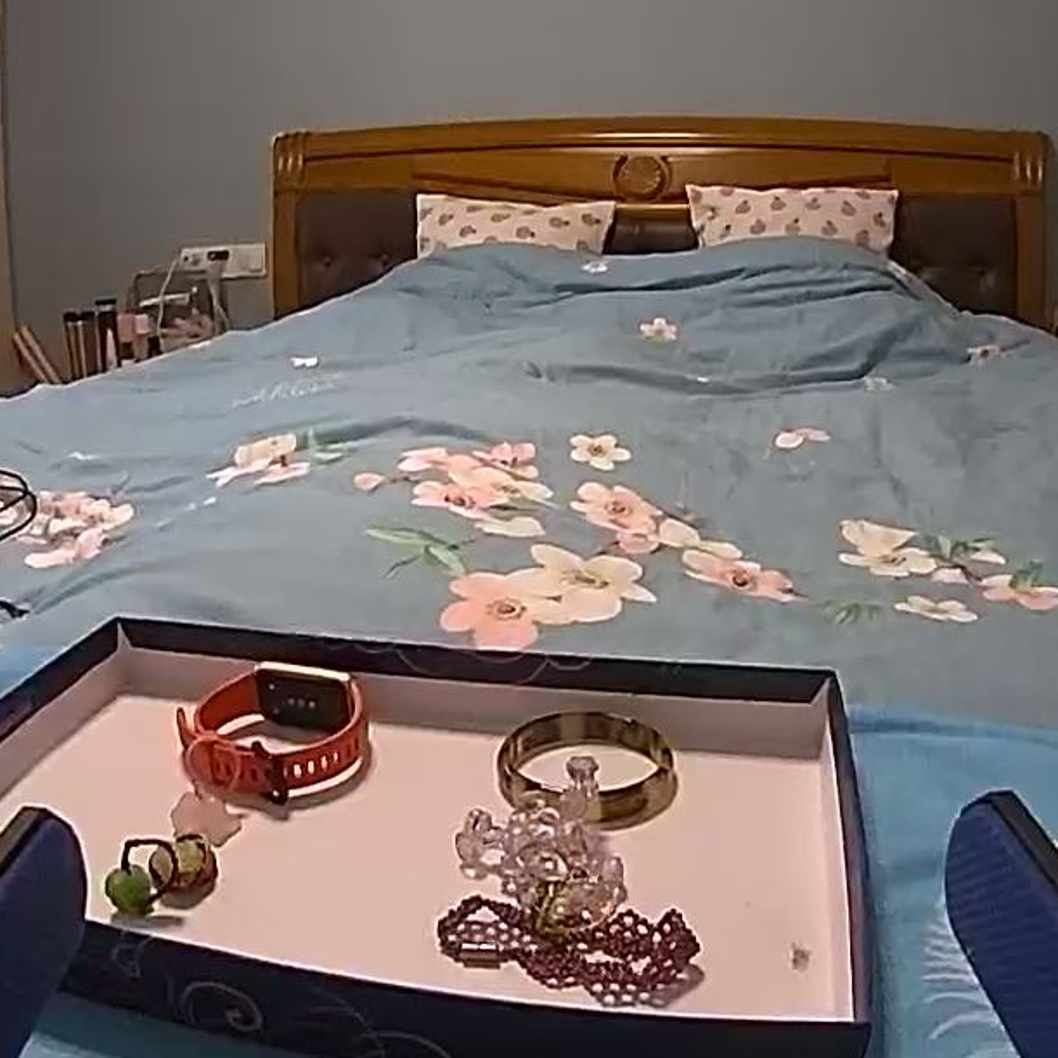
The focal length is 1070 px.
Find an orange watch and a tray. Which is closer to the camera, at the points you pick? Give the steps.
Orange watch: pixel (316, 700), depth ~ 39.5 cm
Tray: pixel (316, 935), depth ~ 28.7 cm
Depths: 28.7 < 39.5
Closer to the camera: tray
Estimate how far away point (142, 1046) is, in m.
0.24
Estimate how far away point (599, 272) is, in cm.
203.6
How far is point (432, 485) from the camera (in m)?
0.82
